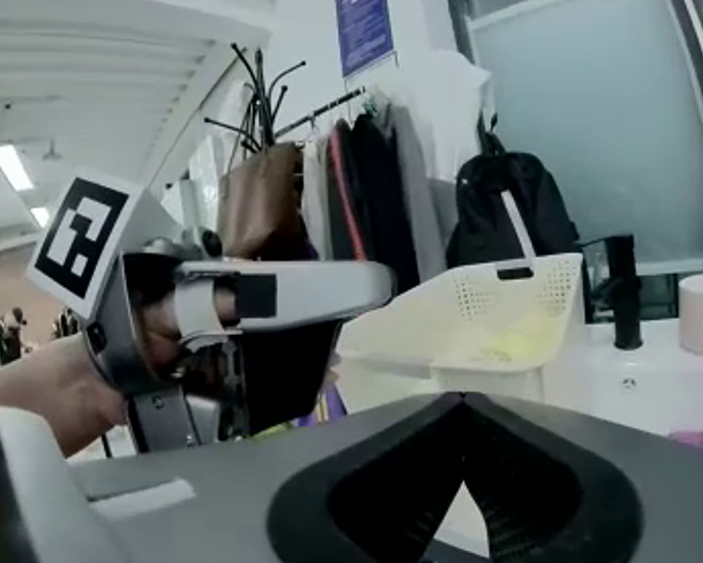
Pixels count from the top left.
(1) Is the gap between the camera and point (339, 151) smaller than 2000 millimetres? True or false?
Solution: true
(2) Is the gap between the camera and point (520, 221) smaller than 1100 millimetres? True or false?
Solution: true
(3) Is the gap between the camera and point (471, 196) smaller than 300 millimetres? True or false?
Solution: false
